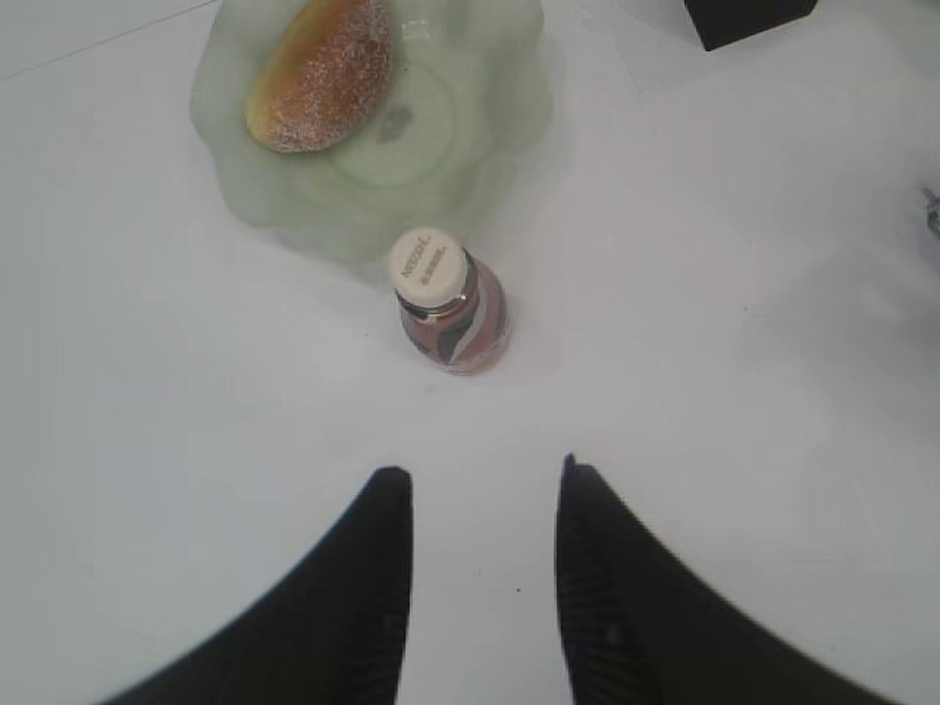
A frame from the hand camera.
What lateral and vertical jog brings the TCP onto the line toward the bread?

About 3.7 inches left and 2.1 inches up.

What's the forward offset of the bread from the fingertips along the tool axis?

13.8 inches from the fingertips.

